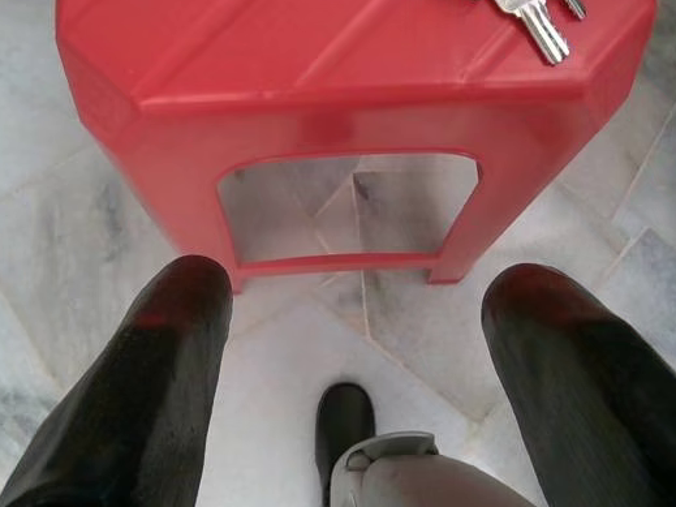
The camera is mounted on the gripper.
Q: Determine whether the point at column 296, row 1 is positioned farther from the camera than the point at column 343, row 356. Yes or no?
A: No
Q: What distance separates the point at column 354, row 0 from the camera? Reply in plain English.
A: The z-distance from the camera to the point at column 354, row 0 is 22.3 centimeters.
Q: how much further back is the point at column 476, row 273 compared to the point at column 287, row 5
Reply in plain English.
A: Taking the point at column 287, row 5 as the reference, the point at column 476, row 273 is farther away by 44.4 centimeters.
Q: What's the range from the camera to the point at column 102, row 327? Reply in plain English.
A: In this image, the depth of the point at column 102, row 327 is roughly 64.0 centimeters.
Q: Range to the point at column 324, row 322? Reply in plain English.
A: Measured from the camera, the point at column 324, row 322 is 64.8 centimeters away.
Q: Not the pixel distance, the real one: how far is the point at column 343, row 356 from the point at column 324, row 322? Reply in plain English.
A: Measured in 3D, the distance from the point at column 343, row 356 to the point at column 324, row 322 is 4.6 centimeters.
